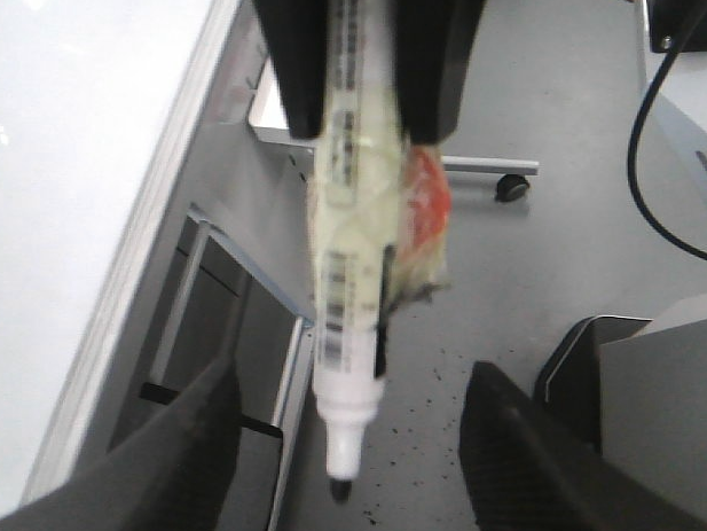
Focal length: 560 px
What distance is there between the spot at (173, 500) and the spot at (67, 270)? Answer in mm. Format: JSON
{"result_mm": 266}
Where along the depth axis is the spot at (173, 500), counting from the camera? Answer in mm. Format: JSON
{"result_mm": 77}
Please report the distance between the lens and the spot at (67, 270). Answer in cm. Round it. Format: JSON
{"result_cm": 31}
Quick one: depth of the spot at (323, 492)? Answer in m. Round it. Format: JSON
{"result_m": 1.05}
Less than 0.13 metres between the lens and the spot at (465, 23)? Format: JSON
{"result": true}
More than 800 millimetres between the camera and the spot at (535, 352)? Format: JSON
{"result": true}
